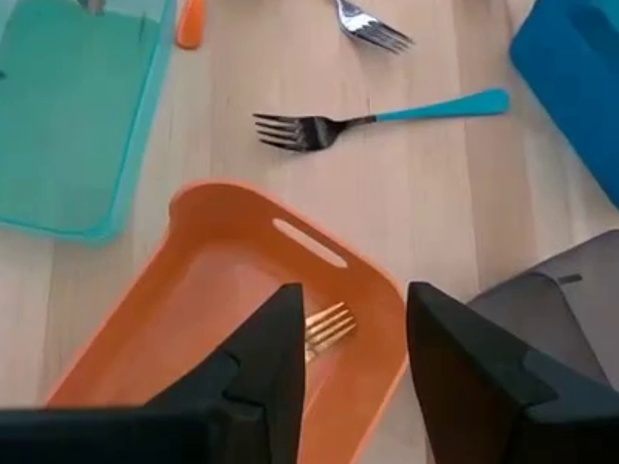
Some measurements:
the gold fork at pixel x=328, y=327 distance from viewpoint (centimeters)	32
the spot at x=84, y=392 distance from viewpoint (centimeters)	28
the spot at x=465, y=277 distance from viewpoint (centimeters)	35
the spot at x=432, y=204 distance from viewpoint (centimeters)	36
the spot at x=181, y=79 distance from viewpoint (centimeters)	35
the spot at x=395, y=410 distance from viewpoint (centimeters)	32
